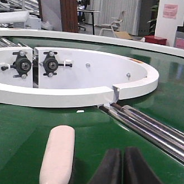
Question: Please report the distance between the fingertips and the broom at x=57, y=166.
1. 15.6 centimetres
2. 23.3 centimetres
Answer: 2.

